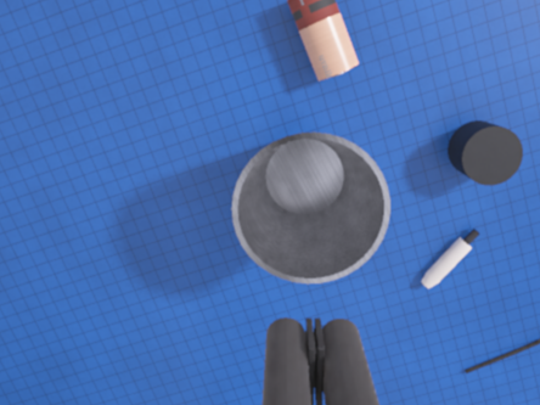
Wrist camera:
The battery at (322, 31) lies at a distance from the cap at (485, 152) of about 121 millimeters.
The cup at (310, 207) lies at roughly 342 millimeters from the camera.
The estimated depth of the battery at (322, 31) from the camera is 291 millimeters.
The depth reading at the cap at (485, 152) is 305 millimeters.
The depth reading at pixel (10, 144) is 339 millimeters.
